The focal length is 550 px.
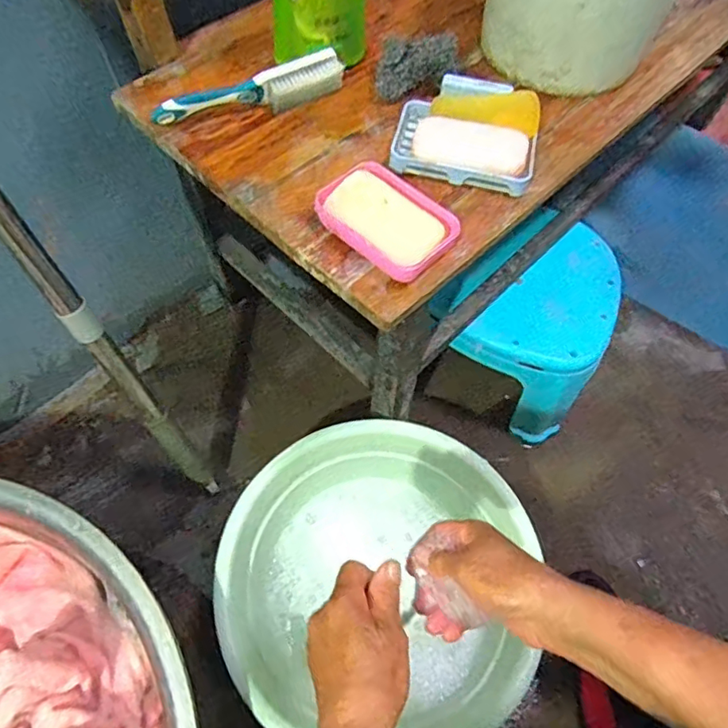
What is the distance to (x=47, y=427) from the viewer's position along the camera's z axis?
2.696ft

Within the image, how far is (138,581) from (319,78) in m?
0.520

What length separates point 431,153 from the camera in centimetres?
48.6

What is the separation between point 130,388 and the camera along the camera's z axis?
0.589 metres

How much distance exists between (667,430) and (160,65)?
0.861 metres

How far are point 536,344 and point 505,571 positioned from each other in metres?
0.412

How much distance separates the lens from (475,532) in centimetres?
41.7

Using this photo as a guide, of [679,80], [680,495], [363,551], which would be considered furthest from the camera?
[680,495]

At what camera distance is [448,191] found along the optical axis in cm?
48.9

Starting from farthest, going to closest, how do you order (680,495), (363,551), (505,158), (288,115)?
(680,495) > (363,551) > (288,115) > (505,158)

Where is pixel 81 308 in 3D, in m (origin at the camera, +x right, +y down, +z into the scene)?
(-0.262, -0.051, 0.506)

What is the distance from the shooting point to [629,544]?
0.778m

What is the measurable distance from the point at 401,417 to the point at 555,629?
41.0 cm

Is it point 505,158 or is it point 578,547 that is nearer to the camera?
point 505,158

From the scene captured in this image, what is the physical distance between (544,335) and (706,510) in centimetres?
37.1

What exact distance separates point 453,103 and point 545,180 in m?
0.110

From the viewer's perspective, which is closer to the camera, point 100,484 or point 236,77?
point 236,77

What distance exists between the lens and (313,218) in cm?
46.3

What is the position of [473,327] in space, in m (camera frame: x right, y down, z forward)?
(0.148, -0.049, 0.739)

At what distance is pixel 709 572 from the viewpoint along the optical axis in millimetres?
757

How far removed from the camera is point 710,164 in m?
1.115

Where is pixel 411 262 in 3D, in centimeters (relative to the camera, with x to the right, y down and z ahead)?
(3.6, -7.8, 41.8)

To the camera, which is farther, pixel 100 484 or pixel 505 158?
pixel 100 484
